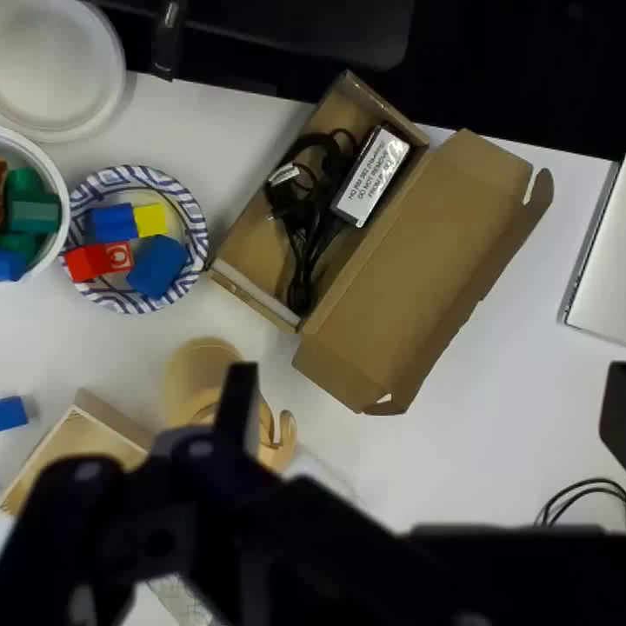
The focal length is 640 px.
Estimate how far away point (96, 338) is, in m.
0.693
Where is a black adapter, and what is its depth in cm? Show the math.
Location: (343, 214)
Edges: (270, 174), (347, 223)
Span in pixels = √((347 − 270)² + (223 − 174)²) = 91 px
Real span ≈ 9.7 cm
Distance = focal length × real span ÷ span in pixels = 640 × 9.7 ÷ 91 = 68.2 cm
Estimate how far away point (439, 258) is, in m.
0.743
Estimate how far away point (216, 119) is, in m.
0.684
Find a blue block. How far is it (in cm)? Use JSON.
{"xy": [6, 413], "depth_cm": 67.1}
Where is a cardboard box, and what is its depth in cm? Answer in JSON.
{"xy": [422, 270], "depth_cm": 74.4}
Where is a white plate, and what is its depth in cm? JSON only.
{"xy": [40, 70], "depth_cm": 63.4}
